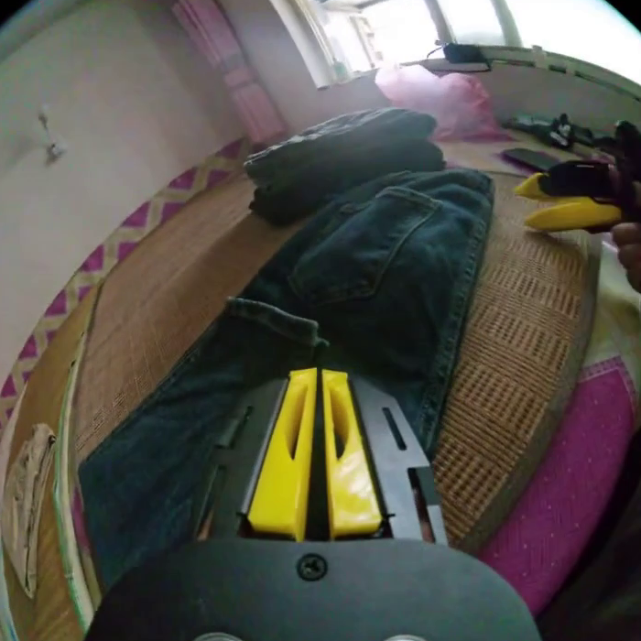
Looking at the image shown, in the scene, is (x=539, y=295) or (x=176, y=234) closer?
(x=539, y=295)

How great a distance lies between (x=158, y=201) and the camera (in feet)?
5.69

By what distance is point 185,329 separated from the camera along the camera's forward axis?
493mm

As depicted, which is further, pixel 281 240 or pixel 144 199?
pixel 144 199

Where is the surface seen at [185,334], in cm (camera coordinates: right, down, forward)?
(-27.0, 2.0, 47.8)

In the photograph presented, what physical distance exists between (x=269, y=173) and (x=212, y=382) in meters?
0.53

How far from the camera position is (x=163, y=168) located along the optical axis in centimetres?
165.3

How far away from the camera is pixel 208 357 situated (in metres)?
0.38

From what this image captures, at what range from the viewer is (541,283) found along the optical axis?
23.9 centimetres

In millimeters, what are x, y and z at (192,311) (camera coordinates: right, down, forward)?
(-277, -27, 527)

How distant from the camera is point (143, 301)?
2.398 ft

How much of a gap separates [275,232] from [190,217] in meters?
0.99

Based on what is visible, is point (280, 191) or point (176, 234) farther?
point (176, 234)

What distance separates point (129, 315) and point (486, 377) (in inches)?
36.59

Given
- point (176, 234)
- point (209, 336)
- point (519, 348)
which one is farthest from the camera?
point (176, 234)

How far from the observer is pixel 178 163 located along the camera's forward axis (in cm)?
170.5

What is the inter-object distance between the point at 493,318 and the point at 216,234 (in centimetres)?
85.3

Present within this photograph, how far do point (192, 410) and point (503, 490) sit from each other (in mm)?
366

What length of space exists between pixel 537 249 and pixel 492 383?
0.22 m

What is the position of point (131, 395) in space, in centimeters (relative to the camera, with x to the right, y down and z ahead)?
(-38.5, 13.4, 42.5)

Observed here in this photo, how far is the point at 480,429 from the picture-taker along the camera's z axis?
0.17 meters

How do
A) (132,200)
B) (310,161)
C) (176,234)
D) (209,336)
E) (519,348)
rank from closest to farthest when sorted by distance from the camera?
(519,348) < (209,336) < (310,161) < (176,234) < (132,200)

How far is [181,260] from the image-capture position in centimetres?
82.2
